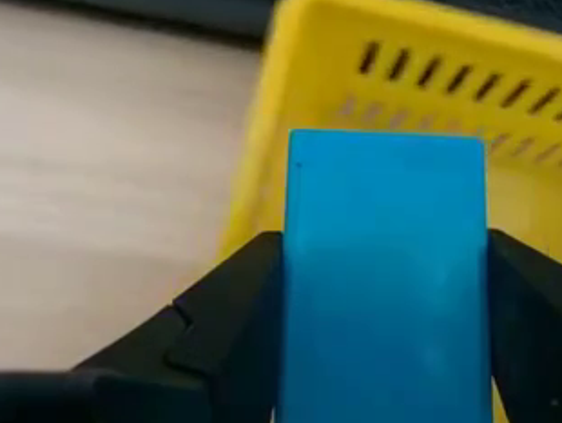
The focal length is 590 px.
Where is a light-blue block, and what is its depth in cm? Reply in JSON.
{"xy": [383, 403], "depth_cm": 8.9}
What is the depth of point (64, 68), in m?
0.17
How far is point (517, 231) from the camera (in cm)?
16.8
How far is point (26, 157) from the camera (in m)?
0.17
